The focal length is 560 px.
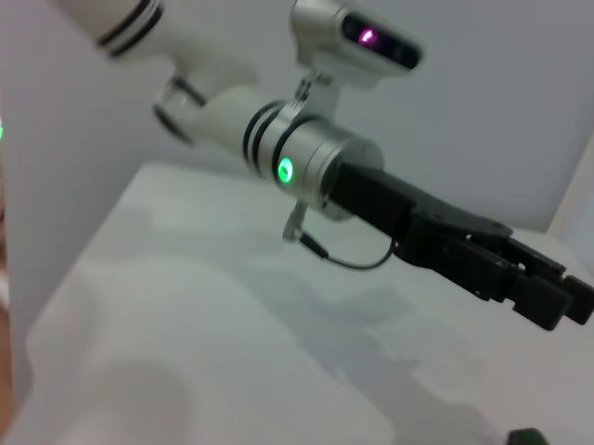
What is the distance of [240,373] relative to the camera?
1.313 feet

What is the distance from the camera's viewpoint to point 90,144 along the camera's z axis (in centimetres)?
78.7

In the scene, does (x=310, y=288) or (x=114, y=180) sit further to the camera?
(x=114, y=180)

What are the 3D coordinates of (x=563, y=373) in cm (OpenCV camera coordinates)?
(22.8, 13.1, 49.7)

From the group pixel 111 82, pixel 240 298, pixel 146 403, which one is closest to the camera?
pixel 146 403

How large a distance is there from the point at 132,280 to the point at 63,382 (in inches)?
4.80

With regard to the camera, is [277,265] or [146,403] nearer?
[146,403]

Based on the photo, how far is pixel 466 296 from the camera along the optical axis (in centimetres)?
57.4

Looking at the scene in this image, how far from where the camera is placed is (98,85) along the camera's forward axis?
74.9cm

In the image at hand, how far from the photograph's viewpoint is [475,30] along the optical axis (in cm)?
70.7

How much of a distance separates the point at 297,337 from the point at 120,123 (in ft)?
1.526

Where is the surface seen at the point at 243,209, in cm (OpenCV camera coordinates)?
(-6.8, -1.7, 63.4)

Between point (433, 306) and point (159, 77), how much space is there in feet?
1.514

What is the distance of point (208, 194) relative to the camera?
64.6cm

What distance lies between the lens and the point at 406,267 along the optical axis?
59.9cm

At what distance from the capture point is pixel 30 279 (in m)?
0.902

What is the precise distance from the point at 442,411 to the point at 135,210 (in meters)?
0.352

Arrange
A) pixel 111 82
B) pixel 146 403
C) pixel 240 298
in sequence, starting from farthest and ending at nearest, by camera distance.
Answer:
pixel 111 82 → pixel 240 298 → pixel 146 403

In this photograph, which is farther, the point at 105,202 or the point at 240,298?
the point at 105,202

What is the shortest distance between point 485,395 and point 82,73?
621mm

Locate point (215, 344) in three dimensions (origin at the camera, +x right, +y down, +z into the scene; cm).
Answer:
(-6.5, 9.0, 42.1)

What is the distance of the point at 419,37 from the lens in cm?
71.1

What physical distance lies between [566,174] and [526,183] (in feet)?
0.174
